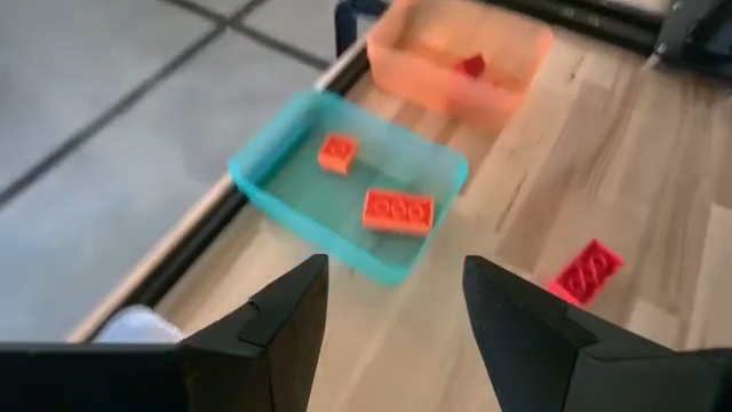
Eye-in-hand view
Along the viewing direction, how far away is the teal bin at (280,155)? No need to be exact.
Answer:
15 in
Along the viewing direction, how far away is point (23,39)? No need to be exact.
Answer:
76 in
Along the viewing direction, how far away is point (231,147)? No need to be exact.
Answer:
61 in
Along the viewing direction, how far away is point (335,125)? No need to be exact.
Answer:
16 in
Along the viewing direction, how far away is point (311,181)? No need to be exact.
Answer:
16 in
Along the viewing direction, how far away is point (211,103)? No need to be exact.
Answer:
67 in
